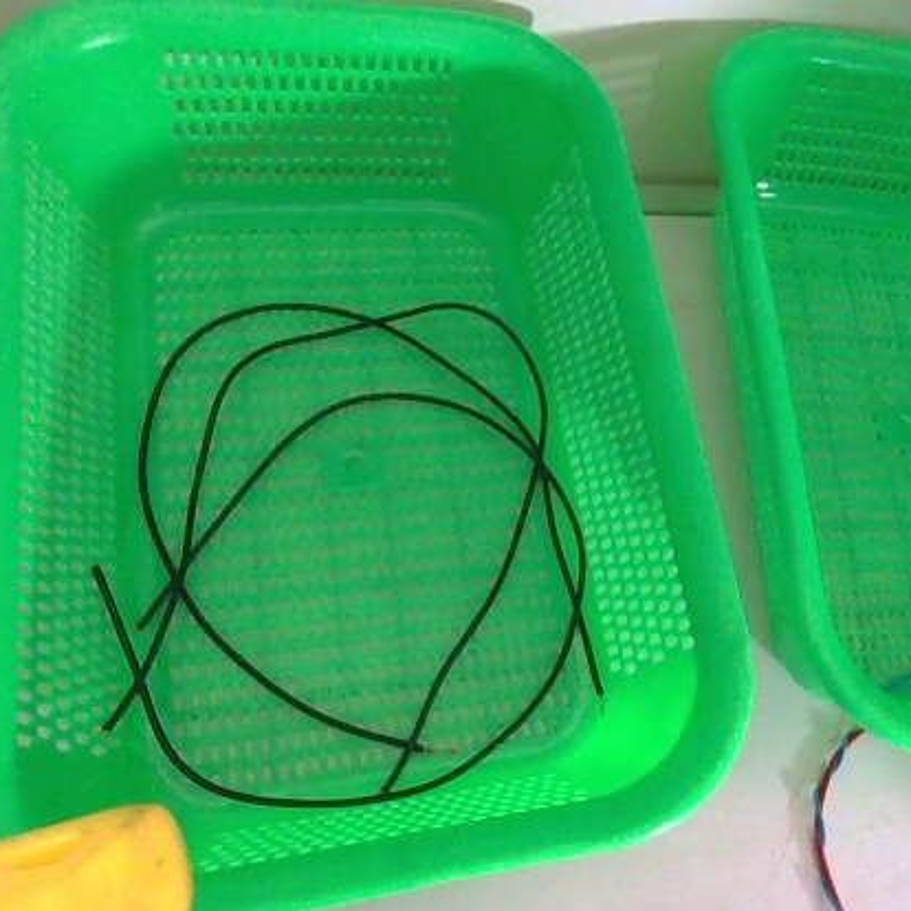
From the wrist cam's point of view, where is the green basket at (181, 163) relative to the gripper's aim, horizontally and vertically? Tell me briefly.
Just 196 mm to the left and 50 mm up.
Distance from the jaw tips to the green basket at (181, 163) along the approach axis? Tell me briefly.
Looks like 381 mm.
